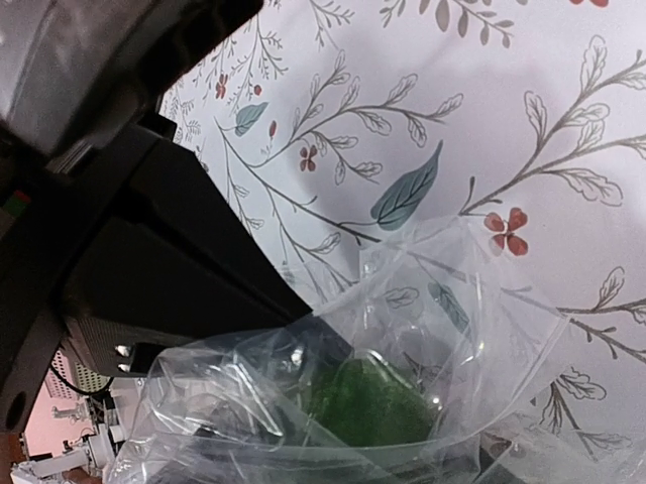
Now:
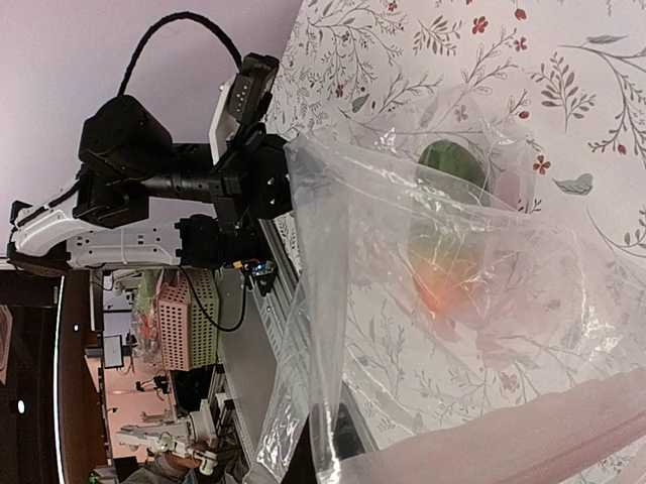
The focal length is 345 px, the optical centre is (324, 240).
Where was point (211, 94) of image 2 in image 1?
hidden
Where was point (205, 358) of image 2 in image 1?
[94, 385]
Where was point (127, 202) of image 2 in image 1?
moved
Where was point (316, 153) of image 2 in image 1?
hidden
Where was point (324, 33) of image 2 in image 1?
out of view
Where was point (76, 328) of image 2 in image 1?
out of view
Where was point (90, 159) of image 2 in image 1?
moved
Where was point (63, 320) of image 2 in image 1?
out of view
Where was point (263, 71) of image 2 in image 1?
moved
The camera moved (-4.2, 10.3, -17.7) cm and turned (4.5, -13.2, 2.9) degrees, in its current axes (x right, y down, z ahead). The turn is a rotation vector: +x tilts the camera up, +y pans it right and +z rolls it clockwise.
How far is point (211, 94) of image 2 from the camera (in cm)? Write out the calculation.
Same point in image 1: hidden, so can't triangulate
Depth by eye ≈ 60.1 cm
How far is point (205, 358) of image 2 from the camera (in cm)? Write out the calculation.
Same point in image 1: (94, 385)
Lens distortion: too large to triangulate
Depth by eye ≈ 95.6 cm
